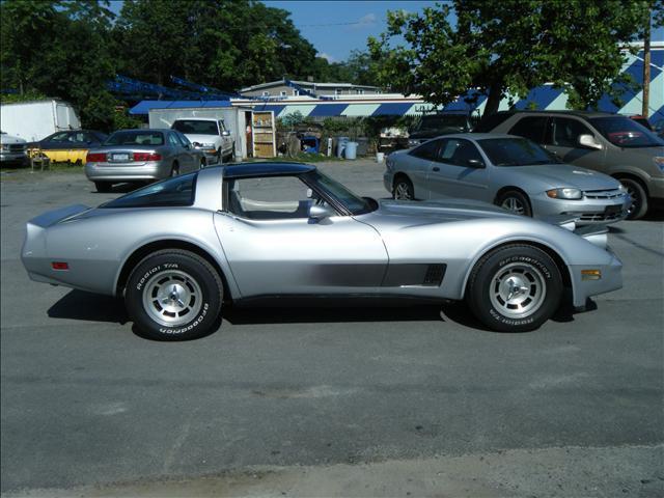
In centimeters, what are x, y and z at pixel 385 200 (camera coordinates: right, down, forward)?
(49, -44, 620)

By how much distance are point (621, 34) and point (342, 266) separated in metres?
17.7

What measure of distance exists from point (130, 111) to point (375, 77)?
20.6 metres

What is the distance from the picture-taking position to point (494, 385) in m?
4.39

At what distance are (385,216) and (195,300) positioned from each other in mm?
1634

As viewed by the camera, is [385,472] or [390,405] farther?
[390,405]

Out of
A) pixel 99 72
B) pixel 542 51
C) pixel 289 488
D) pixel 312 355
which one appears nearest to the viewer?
pixel 289 488

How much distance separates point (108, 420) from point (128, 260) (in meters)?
1.68

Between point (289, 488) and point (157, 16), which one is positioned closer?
point (289, 488)

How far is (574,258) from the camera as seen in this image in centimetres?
534

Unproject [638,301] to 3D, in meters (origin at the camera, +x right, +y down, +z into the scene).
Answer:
(2.86, 0.49, 6.36)

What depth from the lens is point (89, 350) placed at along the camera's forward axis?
5.08 meters

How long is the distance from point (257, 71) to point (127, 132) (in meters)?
46.8

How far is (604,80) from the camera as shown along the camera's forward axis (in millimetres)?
19172

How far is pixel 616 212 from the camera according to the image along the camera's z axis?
9.09 m

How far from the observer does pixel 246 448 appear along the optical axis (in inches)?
142

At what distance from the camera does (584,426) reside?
383 centimetres

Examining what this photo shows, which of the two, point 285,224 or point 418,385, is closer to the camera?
point 418,385

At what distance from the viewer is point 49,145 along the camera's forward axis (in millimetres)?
24781

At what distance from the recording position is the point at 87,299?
645 centimetres

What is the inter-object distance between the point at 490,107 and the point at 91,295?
15.6 meters

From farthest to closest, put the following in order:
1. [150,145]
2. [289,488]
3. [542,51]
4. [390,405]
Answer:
[542,51] → [150,145] → [390,405] → [289,488]

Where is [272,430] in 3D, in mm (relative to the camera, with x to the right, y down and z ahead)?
(-334, 1015, 3820)
